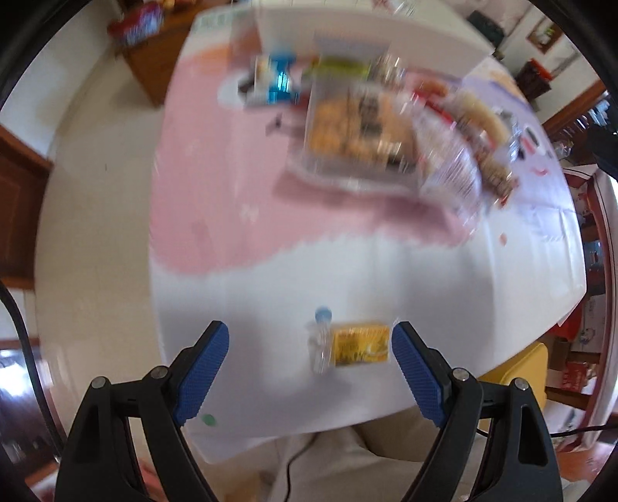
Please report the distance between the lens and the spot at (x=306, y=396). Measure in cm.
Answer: ~17.2 centimetres
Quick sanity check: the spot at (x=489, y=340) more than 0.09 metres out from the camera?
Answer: yes
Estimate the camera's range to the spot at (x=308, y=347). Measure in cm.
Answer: ~17.7 centimetres
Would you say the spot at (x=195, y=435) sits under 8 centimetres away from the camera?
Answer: no
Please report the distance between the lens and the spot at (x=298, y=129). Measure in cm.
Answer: ~20.0 centimetres
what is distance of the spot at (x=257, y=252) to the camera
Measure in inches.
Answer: ~7.2 inches
